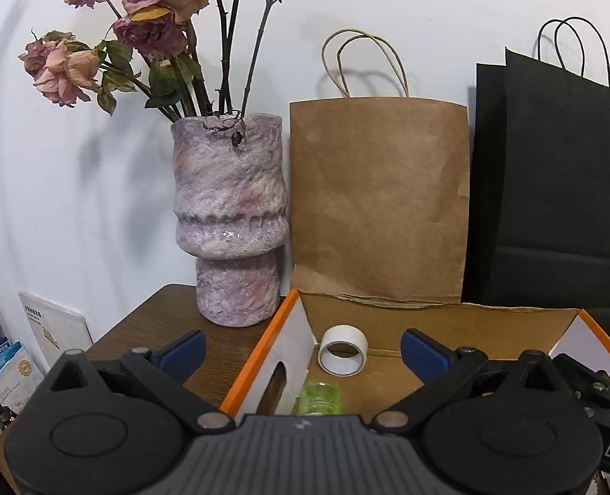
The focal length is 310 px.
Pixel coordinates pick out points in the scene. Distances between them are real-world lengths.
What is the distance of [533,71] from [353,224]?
0.266m

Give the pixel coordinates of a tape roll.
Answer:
[343, 350]

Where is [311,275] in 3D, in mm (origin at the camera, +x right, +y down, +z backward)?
(8, 34, -371)

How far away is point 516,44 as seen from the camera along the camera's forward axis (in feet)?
0.870

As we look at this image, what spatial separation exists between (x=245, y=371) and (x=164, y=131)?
390 mm

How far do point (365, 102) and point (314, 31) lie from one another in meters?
0.136

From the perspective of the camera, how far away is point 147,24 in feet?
0.557

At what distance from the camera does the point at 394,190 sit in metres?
0.310

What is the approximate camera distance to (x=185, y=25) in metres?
0.193

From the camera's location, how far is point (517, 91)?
0.212 m

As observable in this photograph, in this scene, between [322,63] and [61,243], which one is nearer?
[322,63]

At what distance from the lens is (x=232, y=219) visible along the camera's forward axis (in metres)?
0.298

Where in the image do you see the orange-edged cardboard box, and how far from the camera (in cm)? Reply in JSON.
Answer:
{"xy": [441, 323], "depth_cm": 27.5}

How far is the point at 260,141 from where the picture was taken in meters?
0.293

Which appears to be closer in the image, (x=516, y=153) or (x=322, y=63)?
(x=516, y=153)

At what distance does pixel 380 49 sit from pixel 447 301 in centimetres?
31.6

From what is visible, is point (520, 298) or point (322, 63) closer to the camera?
point (520, 298)

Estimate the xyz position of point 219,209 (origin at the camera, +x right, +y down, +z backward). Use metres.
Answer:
(-0.084, -0.038, -0.290)

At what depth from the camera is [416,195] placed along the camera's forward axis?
30.5 centimetres
